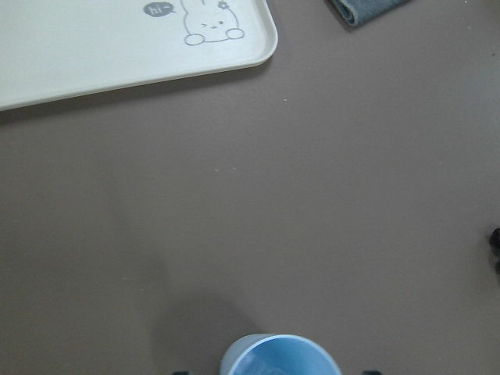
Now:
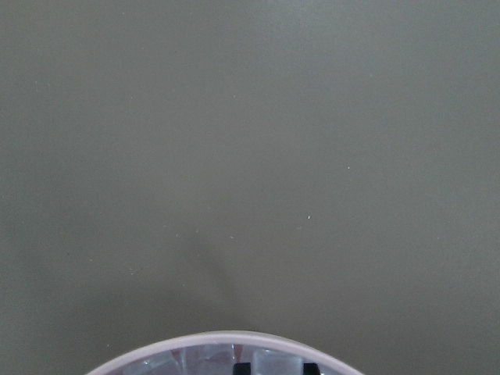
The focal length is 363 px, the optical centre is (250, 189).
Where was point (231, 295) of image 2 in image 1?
out of view
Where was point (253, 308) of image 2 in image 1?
out of view
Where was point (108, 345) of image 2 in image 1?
out of view
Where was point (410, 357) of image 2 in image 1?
out of view
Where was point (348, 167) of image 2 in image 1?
out of view
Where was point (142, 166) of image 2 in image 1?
out of view
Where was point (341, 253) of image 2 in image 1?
out of view
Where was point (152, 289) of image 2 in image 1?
out of view
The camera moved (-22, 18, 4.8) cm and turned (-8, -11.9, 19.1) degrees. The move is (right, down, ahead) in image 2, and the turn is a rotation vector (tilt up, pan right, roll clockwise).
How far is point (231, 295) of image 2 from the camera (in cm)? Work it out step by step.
Same point in image 1: out of view, so can't triangulate
Depth ≈ 23.3 cm
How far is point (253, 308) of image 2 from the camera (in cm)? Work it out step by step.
Same point in image 1: out of view, so can't triangulate
Depth ≈ 23.1 cm
